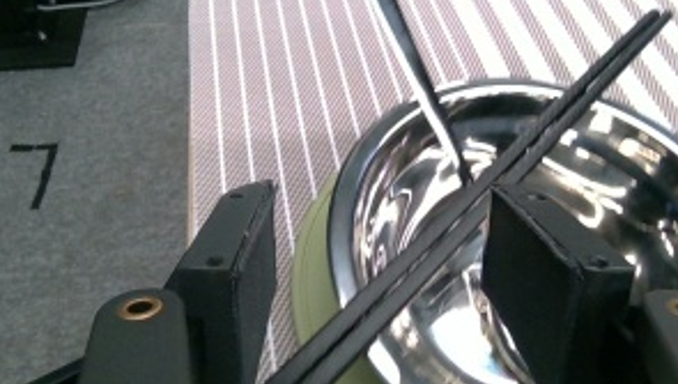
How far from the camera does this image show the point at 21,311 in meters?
0.86

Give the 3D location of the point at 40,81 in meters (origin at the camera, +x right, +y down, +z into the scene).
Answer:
(-0.701, -0.259, 1.164)

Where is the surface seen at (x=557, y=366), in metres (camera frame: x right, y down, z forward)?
(0.033, 0.026, 0.075)

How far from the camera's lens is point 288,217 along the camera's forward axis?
0.21 metres

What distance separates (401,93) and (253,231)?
18.5 cm

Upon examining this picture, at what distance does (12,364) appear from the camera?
2.662 feet

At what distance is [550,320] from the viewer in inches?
3.05

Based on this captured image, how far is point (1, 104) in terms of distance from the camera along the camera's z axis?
44.21 inches

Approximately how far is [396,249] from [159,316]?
127 mm

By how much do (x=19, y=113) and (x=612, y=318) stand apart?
129.5 centimetres

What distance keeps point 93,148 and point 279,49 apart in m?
0.93

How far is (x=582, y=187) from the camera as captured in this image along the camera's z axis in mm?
194

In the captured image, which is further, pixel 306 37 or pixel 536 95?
pixel 306 37

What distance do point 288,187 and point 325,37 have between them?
10.0 cm

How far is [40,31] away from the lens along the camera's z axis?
122.4cm

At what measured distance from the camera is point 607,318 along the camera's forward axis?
0.07 m

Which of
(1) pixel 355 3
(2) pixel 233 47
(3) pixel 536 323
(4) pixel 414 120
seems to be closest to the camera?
(3) pixel 536 323

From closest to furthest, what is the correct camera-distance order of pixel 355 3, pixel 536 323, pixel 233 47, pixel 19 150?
pixel 536 323 < pixel 233 47 < pixel 355 3 < pixel 19 150

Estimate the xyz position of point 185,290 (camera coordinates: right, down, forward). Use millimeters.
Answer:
(-22, 14, 71)

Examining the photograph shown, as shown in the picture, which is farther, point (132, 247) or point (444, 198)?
point (132, 247)

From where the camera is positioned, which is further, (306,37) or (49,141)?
(49,141)

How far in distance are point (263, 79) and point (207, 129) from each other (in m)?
0.04

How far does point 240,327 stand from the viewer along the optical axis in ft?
0.24
